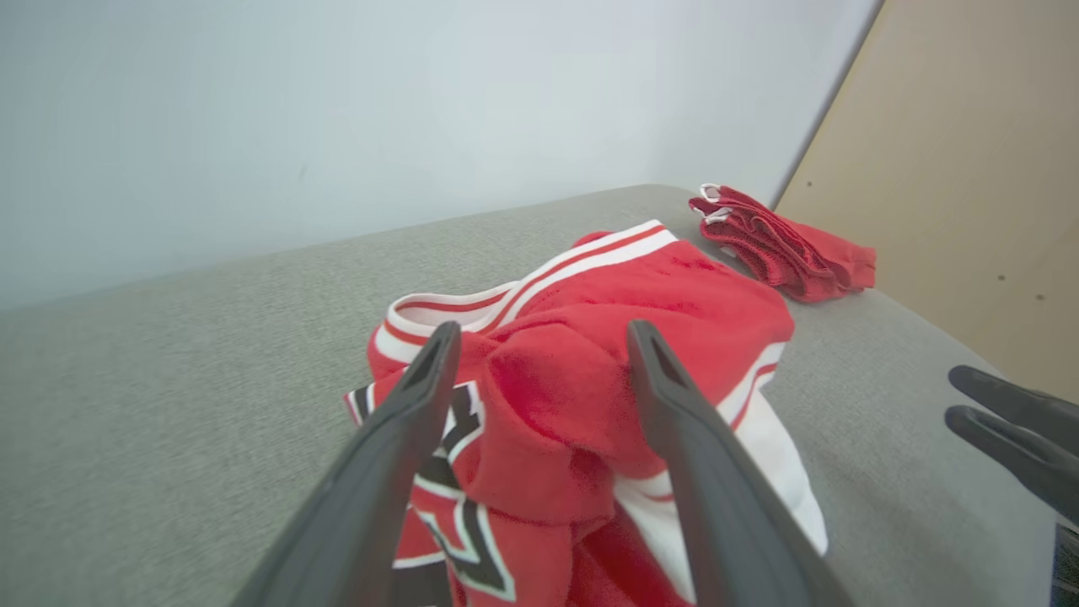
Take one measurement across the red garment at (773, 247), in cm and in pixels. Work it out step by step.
Actual span ≈ 17.0 cm
Edge pixels: (703, 218), (865, 287)
Span in pixels = √((865 - 703)² + (287 - 218)²) = 176 px
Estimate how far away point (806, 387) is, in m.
0.274
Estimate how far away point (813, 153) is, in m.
1.069
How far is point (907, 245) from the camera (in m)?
0.976
